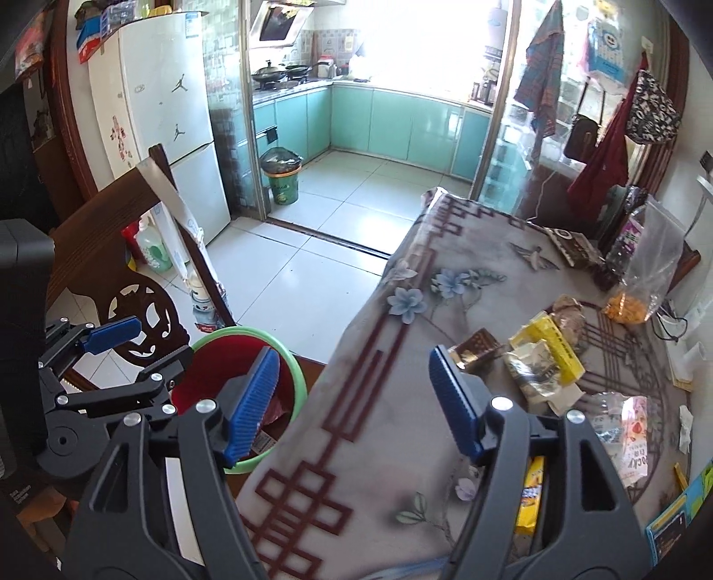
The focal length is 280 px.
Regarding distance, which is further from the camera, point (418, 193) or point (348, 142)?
point (348, 142)

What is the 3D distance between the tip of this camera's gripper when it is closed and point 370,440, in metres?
0.198

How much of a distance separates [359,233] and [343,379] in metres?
1.450

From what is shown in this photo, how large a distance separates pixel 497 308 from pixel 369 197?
1.758 meters

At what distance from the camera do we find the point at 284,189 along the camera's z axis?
182.5cm

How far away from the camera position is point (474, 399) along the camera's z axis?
0.084 metres

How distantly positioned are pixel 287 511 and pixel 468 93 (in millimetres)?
2967

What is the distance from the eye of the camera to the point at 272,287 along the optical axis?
1.382m

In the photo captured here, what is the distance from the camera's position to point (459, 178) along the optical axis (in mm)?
2333

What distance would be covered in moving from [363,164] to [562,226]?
193.5 cm

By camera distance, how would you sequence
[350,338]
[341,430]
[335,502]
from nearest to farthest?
[335,502], [341,430], [350,338]

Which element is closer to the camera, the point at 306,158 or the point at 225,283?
the point at 225,283

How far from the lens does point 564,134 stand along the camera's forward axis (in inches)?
27.73

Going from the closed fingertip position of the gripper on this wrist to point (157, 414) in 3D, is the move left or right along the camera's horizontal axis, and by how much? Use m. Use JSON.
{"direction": "left", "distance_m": 0.081}

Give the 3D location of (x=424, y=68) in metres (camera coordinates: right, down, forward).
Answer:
(0.687, -2.113, 2.076)

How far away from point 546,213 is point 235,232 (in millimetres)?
1771

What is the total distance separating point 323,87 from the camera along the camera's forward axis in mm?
2079

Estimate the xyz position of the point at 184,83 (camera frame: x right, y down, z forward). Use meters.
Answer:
(-0.864, -0.995, 0.914)

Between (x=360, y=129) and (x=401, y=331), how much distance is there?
2.586 meters

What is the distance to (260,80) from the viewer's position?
1.746 m

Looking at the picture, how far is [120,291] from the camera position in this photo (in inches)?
13.83

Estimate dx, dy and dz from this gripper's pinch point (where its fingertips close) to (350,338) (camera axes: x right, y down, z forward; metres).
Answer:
(-0.008, 0.044, 0.238)

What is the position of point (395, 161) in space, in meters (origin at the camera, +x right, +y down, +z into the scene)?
(0.404, -1.172, 2.533)

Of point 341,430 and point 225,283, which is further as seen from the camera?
point 225,283

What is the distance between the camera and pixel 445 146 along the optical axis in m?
2.191

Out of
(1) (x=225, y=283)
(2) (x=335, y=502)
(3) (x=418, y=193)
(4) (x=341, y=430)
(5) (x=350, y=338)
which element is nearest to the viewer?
(2) (x=335, y=502)

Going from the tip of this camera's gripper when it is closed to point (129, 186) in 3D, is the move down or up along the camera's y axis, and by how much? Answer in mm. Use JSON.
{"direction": "up", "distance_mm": 195}
